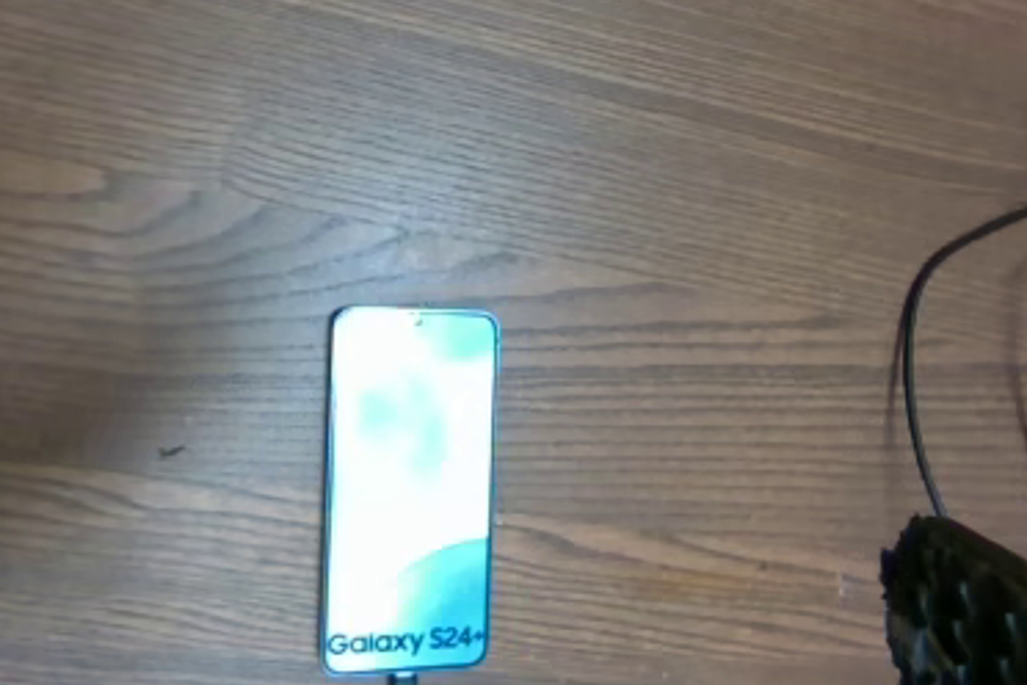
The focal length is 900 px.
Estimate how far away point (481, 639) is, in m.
0.395
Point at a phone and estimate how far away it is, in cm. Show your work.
Position in the image: (412, 357)
Opposite edges: (403, 669), (415, 310)
Apparent span = sqrt((415 - 403)**2 + (669 - 310)**2) = 359 px
Actual span ~ 15.5 cm
Depth = focal length * actual span / apparent span = 900 * 15.5 / 359 = 38.9 cm
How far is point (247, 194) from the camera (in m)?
0.386
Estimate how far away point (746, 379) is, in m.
0.447
